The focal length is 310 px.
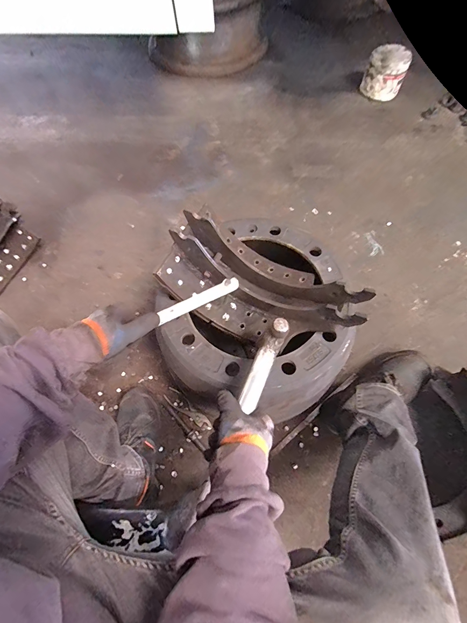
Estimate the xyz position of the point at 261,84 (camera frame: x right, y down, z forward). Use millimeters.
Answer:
(127, -1044, 1410)

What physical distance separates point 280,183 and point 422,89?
0.88 metres

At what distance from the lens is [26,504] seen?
14.16 inches

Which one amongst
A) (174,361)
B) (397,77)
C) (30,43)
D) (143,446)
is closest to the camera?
(174,361)

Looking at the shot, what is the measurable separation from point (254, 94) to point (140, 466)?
1.51 meters

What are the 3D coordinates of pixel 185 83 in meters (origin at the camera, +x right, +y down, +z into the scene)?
(-0.218, -1.042, 1.403)

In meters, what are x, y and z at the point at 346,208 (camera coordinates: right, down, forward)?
(0.399, -0.363, 1.082)

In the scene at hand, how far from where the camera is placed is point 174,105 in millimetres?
1308

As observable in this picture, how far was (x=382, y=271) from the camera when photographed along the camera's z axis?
0.95 m

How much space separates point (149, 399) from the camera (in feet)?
2.40

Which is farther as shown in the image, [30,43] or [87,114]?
[30,43]

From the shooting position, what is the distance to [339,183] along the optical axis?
1133 mm

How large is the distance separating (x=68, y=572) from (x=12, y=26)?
4.757ft

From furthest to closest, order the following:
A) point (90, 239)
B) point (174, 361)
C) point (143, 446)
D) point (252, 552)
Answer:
point (90, 239) > point (143, 446) > point (174, 361) > point (252, 552)

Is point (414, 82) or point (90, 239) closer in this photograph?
point (90, 239)

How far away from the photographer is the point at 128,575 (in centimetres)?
35.8

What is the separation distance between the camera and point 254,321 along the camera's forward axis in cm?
63.1

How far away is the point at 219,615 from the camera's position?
281 mm

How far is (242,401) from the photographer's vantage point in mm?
463

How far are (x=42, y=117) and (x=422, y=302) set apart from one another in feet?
5.62

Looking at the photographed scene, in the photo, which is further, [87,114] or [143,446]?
[87,114]

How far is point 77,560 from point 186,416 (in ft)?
1.37

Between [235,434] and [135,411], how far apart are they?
1.352ft
